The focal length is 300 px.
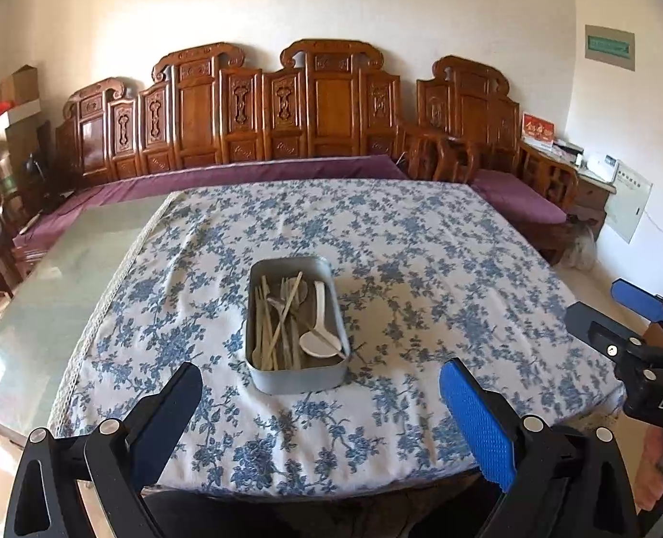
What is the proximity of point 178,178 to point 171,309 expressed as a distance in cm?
104.6

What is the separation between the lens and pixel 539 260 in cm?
59.4

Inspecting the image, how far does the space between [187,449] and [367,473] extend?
8.10 inches

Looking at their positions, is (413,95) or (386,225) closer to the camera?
(386,225)

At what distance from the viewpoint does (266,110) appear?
1.304 metres

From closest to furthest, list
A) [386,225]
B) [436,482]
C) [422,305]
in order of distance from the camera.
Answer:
[436,482] → [422,305] → [386,225]

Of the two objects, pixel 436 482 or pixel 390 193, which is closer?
pixel 436 482

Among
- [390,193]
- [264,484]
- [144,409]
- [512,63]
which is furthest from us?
[512,63]

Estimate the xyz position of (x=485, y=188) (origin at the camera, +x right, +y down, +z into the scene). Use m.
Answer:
(0.687, -0.364, 1.155)

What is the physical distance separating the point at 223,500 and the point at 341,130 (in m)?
1.508

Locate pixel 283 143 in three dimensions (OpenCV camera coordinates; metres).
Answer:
(-0.236, -0.634, 1.388)

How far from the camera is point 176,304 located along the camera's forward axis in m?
0.448

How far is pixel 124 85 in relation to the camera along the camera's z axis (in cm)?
110.7

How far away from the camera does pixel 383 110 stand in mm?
1358

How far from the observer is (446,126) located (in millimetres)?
1409

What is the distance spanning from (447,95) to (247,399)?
1680mm

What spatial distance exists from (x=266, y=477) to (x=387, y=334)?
25.7cm

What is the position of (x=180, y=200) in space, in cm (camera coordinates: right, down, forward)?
(-43.8, -20.3, 76.5)

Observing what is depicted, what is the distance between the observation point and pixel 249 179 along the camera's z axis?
1192mm

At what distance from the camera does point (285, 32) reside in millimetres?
1138

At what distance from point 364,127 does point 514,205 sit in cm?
82.0

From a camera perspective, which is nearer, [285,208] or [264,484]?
[264,484]

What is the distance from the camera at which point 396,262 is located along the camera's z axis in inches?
22.00
